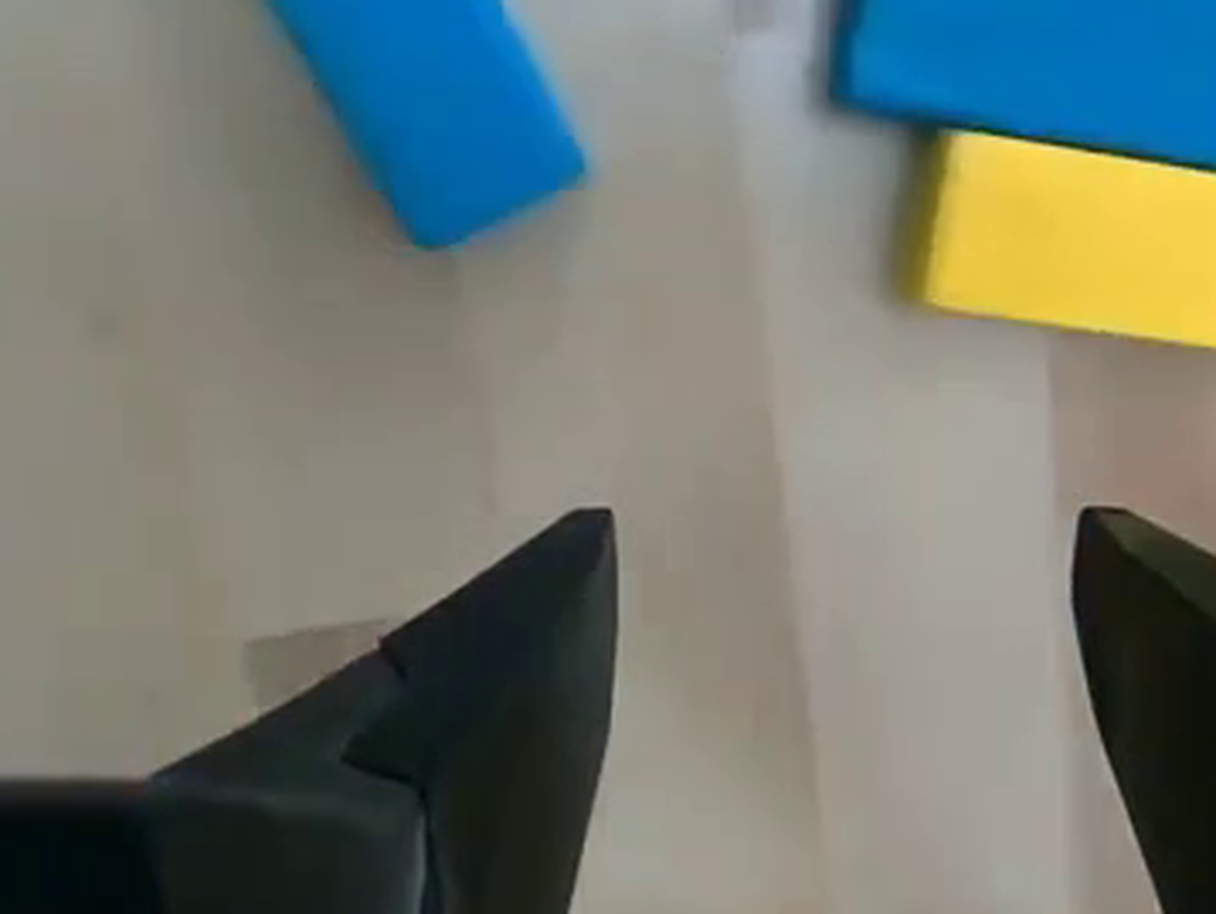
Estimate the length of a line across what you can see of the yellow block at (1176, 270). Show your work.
True size ~ 2.3 cm
Endpoints: (1166, 337), (1191, 173)
Size in pixels = sqrt((1191 - 1166)**2 + (337 - 173)**2) = 166 px
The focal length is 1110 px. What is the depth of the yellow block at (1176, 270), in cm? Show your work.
Depth = focal length * true size / size in pixels = 1110 * 2.3 / 166 = 15.4 cm
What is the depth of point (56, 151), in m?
0.150
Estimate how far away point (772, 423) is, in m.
0.170
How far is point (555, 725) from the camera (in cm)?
8.3
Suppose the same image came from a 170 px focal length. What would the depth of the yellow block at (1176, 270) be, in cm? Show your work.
Depth = focal length * true size / size in pixels = 170 * 2.3 / 166 = 2.4 cm
